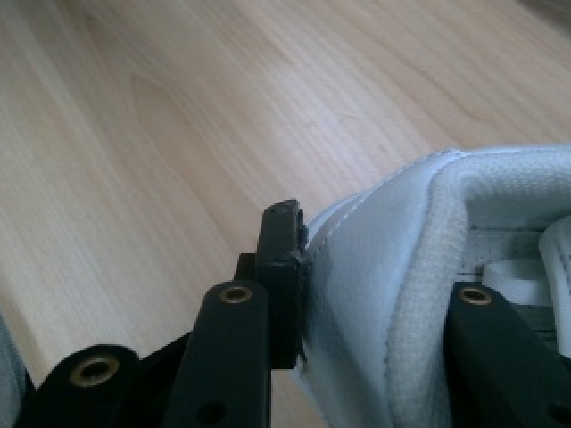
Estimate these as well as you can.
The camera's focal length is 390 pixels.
what is distance of the collar at (370,259) to the camera
Give it in millimeters. Tell me briefly.
Answer: Depth: 82 millimeters.
How far back from the lens is the spot at pixel (184,81) in millimeters? Tell me briefly.
Answer: Looks like 227 millimeters.
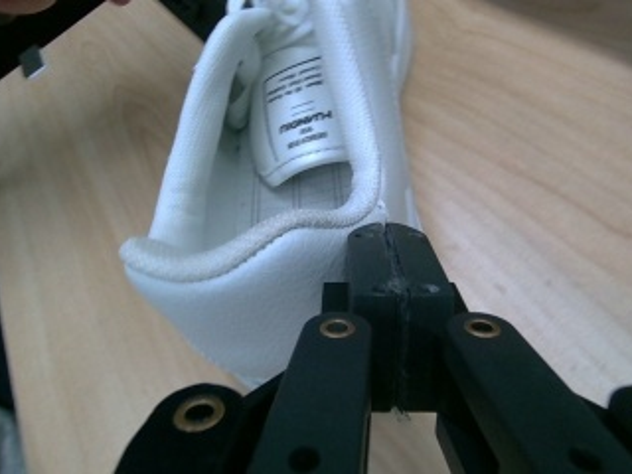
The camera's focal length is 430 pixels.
what is distance of the spot at pixel (429,364) to the camera
Give it in millimeters. Tell me briefly.
Answer: Depth: 79 millimeters.
How far back from the lens is the spot at pixel (12,338) in millimeters? Tell me briefly.
Answer: Looks like 249 millimeters.
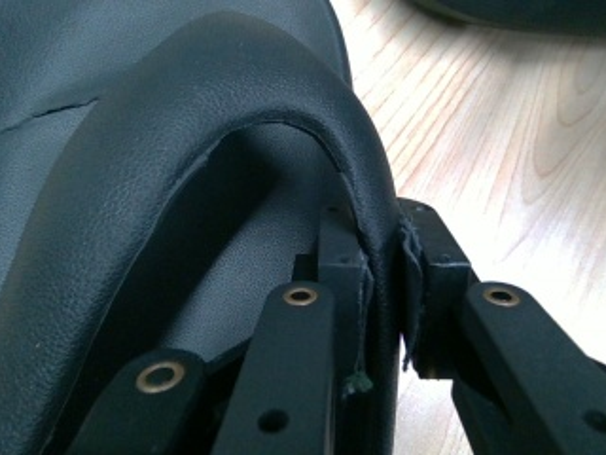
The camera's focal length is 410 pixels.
what is distance of the strap at (377,236) to the camera
Give it in millimeters. Tell me briefly.
Answer: Depth: 82 millimeters.
How far back from the lens is the spot at pixel (14,71) in millimeters? Tell me briefly.
Answer: Looks like 103 millimeters.
